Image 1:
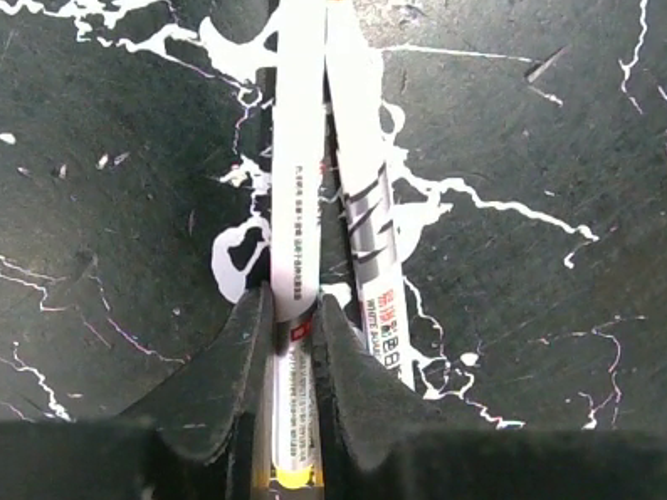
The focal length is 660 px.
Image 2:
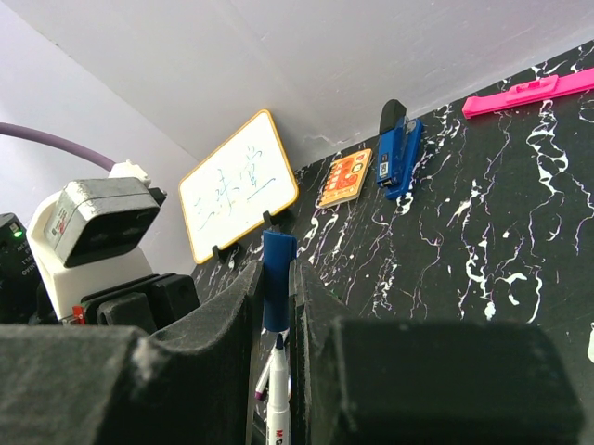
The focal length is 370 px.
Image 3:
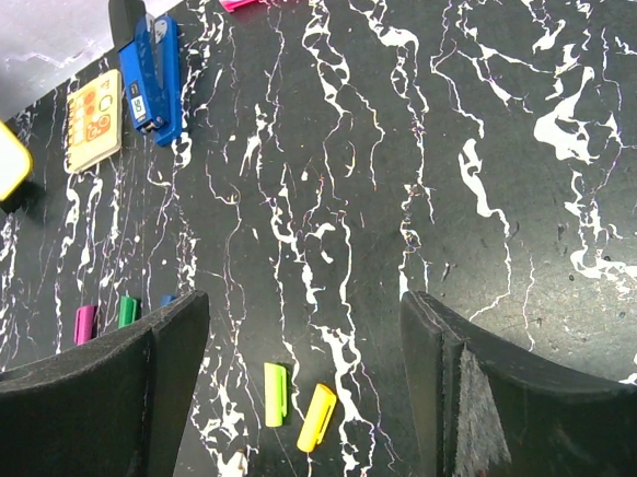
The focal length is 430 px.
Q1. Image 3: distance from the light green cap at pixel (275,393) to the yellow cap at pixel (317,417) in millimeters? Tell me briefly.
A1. It comes to 36 mm.

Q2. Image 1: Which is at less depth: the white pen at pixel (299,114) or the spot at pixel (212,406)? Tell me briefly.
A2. The spot at pixel (212,406) sits closer.

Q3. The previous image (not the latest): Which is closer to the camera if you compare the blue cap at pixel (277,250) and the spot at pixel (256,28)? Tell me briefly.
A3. The blue cap at pixel (277,250) is closer to the camera.

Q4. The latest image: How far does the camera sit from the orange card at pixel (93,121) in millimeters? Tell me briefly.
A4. The camera is 479 mm from the orange card at pixel (93,121).

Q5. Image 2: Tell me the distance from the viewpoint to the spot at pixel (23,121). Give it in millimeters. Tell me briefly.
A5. About 714 mm.

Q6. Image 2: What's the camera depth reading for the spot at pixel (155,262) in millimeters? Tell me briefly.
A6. Around 829 mm.

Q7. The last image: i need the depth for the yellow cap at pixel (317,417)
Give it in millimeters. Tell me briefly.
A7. I'd say 269 mm.

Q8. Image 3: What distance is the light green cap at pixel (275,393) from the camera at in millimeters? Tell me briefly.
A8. 289 mm or so.

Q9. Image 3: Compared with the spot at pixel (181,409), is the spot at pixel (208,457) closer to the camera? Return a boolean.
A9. False

